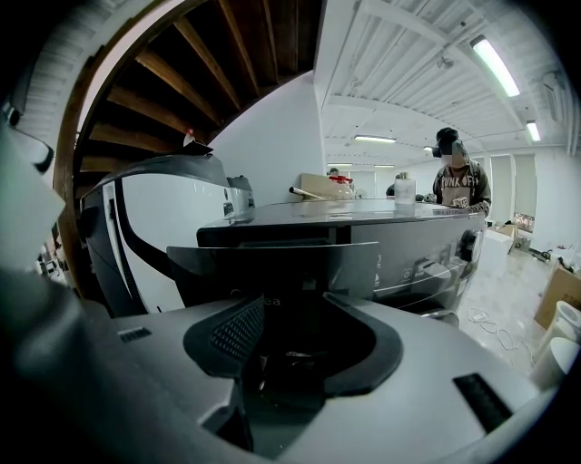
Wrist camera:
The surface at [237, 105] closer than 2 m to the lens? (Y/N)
Y
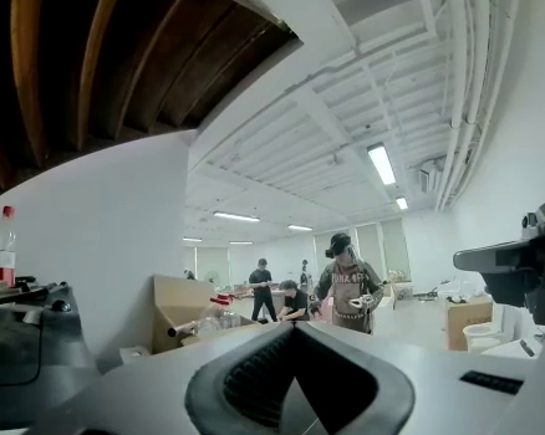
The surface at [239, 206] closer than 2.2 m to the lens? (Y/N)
N
